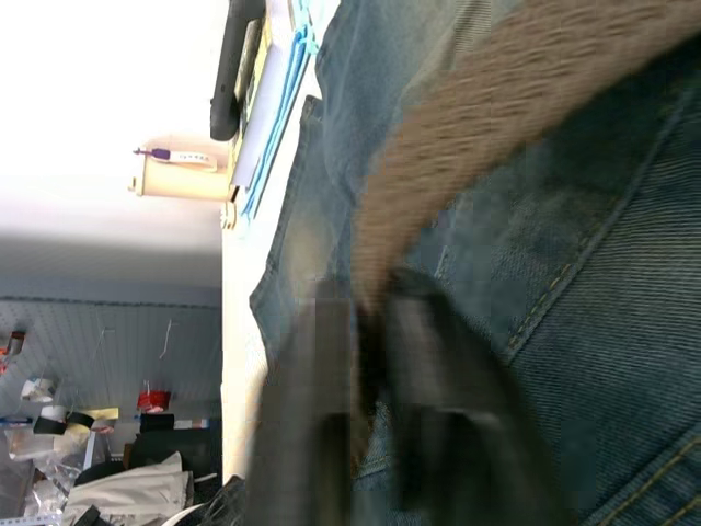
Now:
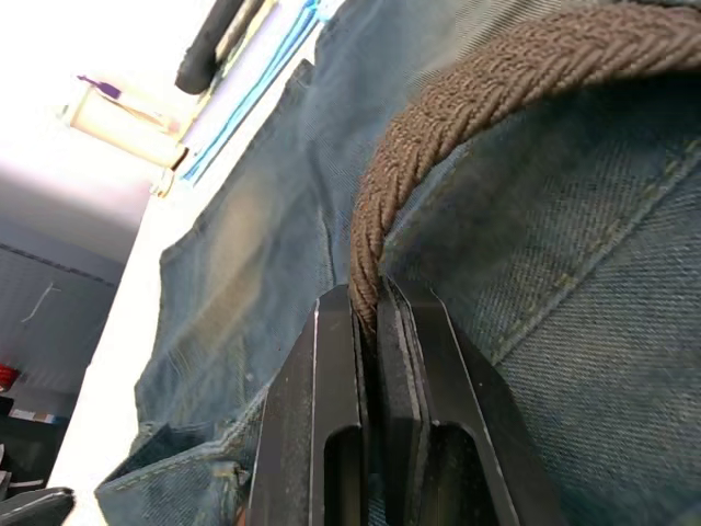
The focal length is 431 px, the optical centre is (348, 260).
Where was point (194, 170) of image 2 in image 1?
[250, 204]
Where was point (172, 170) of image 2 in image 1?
[232, 202]
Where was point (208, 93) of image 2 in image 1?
[240, 137]
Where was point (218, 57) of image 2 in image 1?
[238, 97]
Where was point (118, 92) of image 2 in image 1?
[168, 152]
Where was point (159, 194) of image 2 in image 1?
[228, 227]
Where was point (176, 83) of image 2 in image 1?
[211, 136]
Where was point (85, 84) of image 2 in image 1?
[141, 156]
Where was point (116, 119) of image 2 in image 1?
[174, 176]
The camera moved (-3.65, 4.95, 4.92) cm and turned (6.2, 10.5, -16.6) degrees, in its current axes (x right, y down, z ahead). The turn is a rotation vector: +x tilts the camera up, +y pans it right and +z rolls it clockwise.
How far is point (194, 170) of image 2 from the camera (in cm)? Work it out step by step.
Match in image 1: (250, 204)
Lens distortion: small
With the camera's turn undone = (250, 204) rotated by (-6.2, -10.5, 16.6) degrees = (180, 210)
Shift in y = 210 - 170 = 40 px
Pixels from centre = 210 - 260 = -50 px
Depth = (focal length * move down - pixels from centre * move ahead) / shift = (431 * 4.95 - (-50) * 4.92) / 40 = (2133.45 - (-246)) / 40 = 2379.45 / 40 = 59.5 cm
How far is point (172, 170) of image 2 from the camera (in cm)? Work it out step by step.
Match in image 1: (232, 202)
Lens distortion: small
With the camera's turn undone = (232, 202) rotated by (-6.2, -10.5, 16.6) degrees = (162, 202)
Shift in y = 202 - 170 = 32 px
Pixels from centre = 202 - 260 = -58 px
Depth = (focal length * move down - pixels from centre * move ahead) / shift = (431 * 4.95 - (-58) * 4.92) / 32 = (2133.45 - (-285.36)) / 32 = 2418.81 / 32 = 75.6 cm
